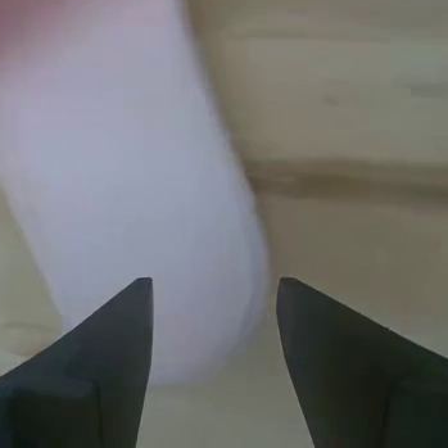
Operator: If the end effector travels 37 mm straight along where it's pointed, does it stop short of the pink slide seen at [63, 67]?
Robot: Yes
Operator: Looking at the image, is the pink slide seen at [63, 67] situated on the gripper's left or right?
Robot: In this image, the pink slide seen at [63, 67] sits on the gripper's left.
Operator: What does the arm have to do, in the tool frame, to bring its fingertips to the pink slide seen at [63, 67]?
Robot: The hand-frame displacement from the fingertips to the pink slide seen at [63, 67] is 54 mm left, 55 mm up and 65 mm forward.
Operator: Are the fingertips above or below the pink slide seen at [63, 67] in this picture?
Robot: In the picture, the fingertips are below the pink slide seen at [63, 67].
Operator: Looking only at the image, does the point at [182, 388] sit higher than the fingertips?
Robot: No.
